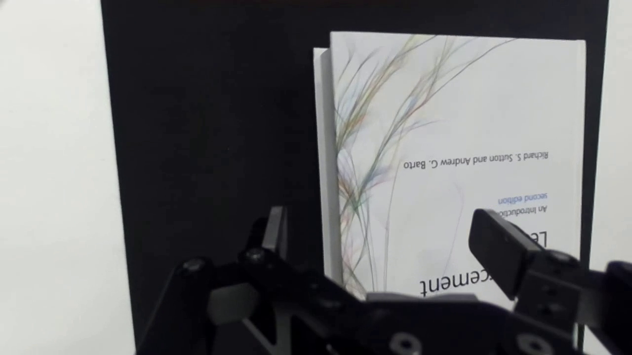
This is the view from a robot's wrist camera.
Q: Distance of the spot at pixel (88, 88) from the lens, in m? Leave out the unit.
A: 0.184
Q: Find the distance between the white book @ (444, 123) and the camera. In m, please. Leave out the unit.
A: 0.202
Q: Please estimate how far the spot at pixel (168, 83) lies from the white book @ (444, 123). In m, please. Leave out the unit.
A: 0.163
Q: What's the depth to the spot at pixel (96, 229), in m? Leave out the unit.
A: 0.192
